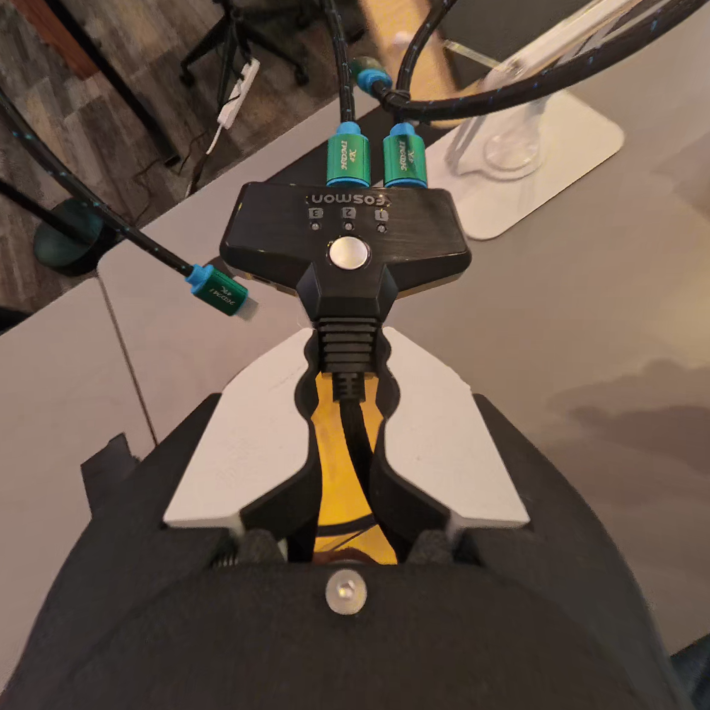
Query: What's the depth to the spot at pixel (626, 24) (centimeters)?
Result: ~37.5 centimeters
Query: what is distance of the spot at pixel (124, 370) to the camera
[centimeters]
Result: ~46.8 centimeters
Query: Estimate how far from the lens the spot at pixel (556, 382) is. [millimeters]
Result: ~358 millimeters
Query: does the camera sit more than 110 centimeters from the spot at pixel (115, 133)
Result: Yes
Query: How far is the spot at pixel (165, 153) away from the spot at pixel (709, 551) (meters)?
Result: ~2.064 meters
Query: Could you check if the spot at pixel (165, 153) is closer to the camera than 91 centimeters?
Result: No
